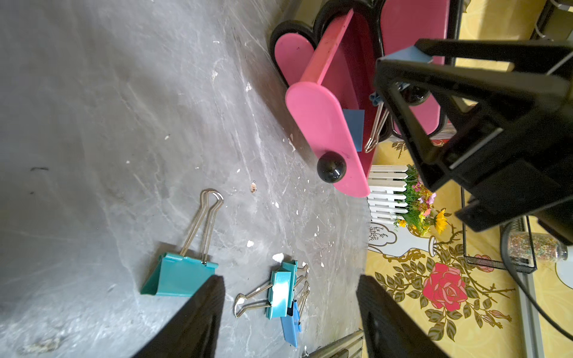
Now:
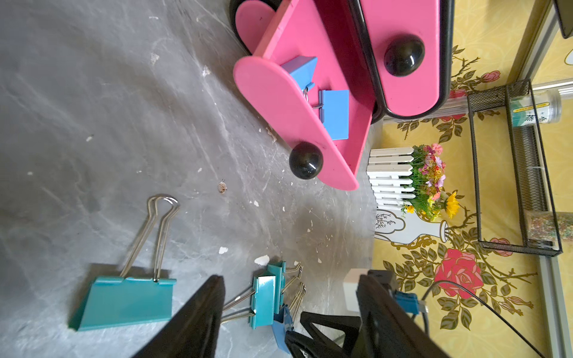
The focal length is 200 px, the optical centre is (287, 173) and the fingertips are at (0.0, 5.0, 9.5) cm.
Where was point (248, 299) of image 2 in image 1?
[265, 291]
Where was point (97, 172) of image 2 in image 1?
[170, 165]
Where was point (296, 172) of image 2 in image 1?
[323, 176]
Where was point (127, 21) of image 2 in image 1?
[199, 44]
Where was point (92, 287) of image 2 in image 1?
[162, 261]
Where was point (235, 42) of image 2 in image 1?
[270, 63]
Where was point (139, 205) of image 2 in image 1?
[194, 197]
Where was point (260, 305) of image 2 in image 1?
[276, 297]
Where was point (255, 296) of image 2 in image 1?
[273, 288]
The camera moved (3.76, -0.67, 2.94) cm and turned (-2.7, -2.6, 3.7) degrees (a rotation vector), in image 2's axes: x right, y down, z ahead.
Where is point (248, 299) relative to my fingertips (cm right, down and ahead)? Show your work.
Match in image 1: (265, 291)
Lens distortion: small
With the camera's turn undone = (265, 291) rotated by (2.7, 2.6, -3.7) degrees = (282, 279)
Shift in x = 282 - 248 = 34 px
Pixels from centre = 282 - 287 = -5 px
Depth = (focal length × move right - pixels from centre × move ahead) / shift = (200 × 3.76 - (-5) × 2.94) / 34 = (752 - (-14.7)) / 34 = 766.7 / 34 = 22.6 cm
Right of the camera ≈ -4.4 cm
Down from the camera ≈ 13.3 cm
From the fingertips = (right, down, depth) - fingertips = (-4.4, 13.3, 22.6) - (0.0, 5.0, 9.5) = (-4.4, 8.3, 13.1) cm
Between the fingers? no
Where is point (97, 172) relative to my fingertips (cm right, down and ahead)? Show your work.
Match in image 1: (170, 165)
Lens distortion: small
With the camera's turn undone = (170, 165) rotated by (2.7, 2.6, -3.7) degrees = (181, 163)
Shift in x = 181 - 97 = 84 px
Pixels from centre = 181 - 287 = -106 px
Depth = (focal length × move right - pixels from centre × move ahead) / shift = (200 × 3.76 - (-106) × 2.94) / 84 = (752 - (-311.64)) / 84 = 1063.64 / 84 = 12.7 cm
Right of the camera = (x - centre x) × depth / focal length = (97 - 287) × 12.7 / 200 = -12.1 cm
Down from the camera = (y - centre y) × depth / focal length = (172 - 173) × 12.7 / 200 = -0.1 cm
From the fingertips = (right, down, depth) - fingertips = (-12.1, -0.1, 12.7) - (0.0, 5.0, 9.5) = (-12.1, -5.1, 3.2) cm
Between the fingers? no
